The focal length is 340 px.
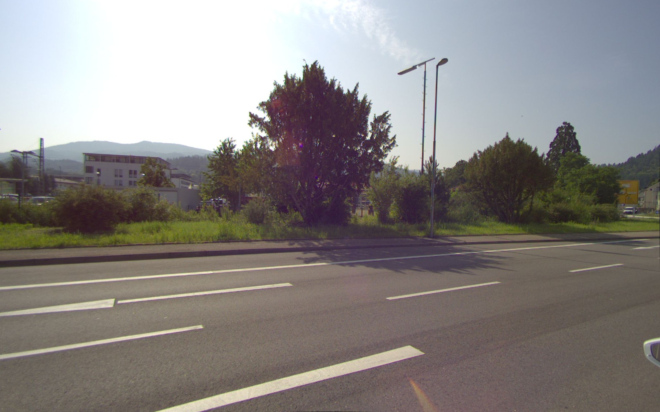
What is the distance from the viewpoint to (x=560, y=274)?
26.3 feet

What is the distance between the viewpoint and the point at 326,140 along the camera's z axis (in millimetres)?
15309

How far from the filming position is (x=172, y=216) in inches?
604

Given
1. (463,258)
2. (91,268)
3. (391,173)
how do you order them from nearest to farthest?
(91,268) → (463,258) → (391,173)

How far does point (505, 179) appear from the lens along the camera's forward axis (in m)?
21.7

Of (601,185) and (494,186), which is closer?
(494,186)

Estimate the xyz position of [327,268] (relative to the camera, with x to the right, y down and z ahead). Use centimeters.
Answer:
(-11, 141, 823)

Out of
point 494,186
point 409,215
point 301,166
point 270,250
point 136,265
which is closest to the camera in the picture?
point 136,265

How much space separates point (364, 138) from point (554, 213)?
65.5 ft

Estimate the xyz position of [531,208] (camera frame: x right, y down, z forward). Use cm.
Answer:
(1501, 0, 2546)

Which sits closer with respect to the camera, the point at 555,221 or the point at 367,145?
the point at 367,145

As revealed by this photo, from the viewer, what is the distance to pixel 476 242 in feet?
49.5

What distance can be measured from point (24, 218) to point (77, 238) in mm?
5549

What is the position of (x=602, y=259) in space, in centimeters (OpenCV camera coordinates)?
(847, 154, 1063)

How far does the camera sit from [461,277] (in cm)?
752

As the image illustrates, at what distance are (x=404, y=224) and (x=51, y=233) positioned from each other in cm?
1398

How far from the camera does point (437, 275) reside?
25.4ft

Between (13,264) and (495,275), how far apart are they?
11384mm

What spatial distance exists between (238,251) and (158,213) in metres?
5.71

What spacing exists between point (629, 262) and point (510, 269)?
175 inches

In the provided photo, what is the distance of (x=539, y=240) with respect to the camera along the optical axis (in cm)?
1673

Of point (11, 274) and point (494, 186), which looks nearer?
point (11, 274)

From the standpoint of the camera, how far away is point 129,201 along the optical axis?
1519 centimetres
